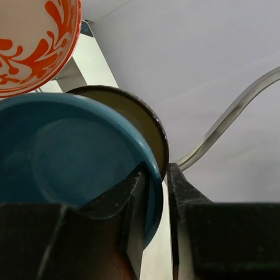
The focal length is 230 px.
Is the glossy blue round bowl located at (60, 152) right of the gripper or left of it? Left
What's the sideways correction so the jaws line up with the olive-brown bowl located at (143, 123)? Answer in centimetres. Left: 1.3 centimetres
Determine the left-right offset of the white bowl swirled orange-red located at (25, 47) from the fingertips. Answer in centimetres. Left: 10.6 centimetres
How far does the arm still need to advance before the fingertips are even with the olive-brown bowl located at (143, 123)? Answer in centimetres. Around 4.3 centimetres
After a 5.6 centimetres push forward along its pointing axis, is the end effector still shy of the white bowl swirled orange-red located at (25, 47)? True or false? True
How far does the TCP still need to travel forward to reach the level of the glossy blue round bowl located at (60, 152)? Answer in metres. Around 0.016 metres
